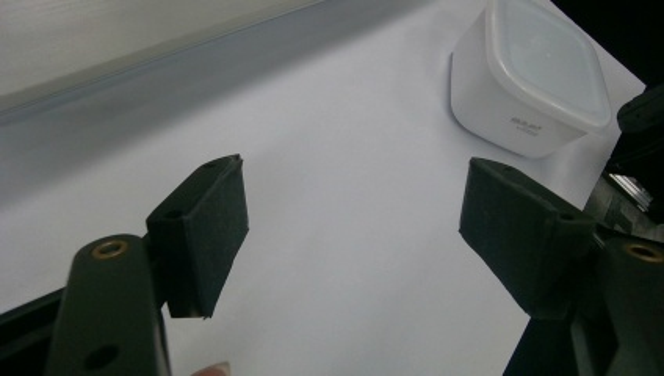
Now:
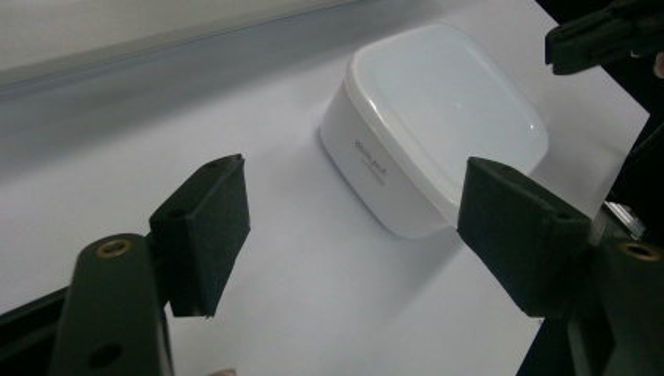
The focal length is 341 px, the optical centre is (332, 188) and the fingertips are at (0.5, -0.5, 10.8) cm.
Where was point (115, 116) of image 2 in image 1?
[124, 126]
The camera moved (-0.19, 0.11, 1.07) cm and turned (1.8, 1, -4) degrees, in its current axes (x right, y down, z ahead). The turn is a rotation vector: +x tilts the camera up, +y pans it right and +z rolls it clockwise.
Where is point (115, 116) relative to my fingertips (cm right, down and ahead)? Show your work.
In image 1: (124, 126)
Lens distortion: small
Without the rotation = (124, 126) rotated by (-1.8, -1, 4) degrees = (122, 122)
Parallax in x = 122 - 115 = 7 px, too small to triangulate
Depth by eye: about 18.2 cm
Right of the camera = (x - centre x) * depth / focal length = (115 - 332) * 18.2 / 341 = -11.6 cm
Down from the camera = (y - centre y) * depth / focal length = (116 - 188) * 18.2 / 341 = -3.8 cm
Offset = (right, down, depth) - fingertips = (-11.6, -3.8, 18.2) - (0.5, -0.5, 10.8) = (-12.1, -3.3, 7.4) cm
Between the fingers? no
